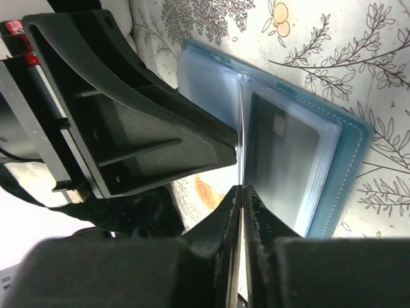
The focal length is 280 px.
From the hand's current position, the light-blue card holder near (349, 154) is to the right.
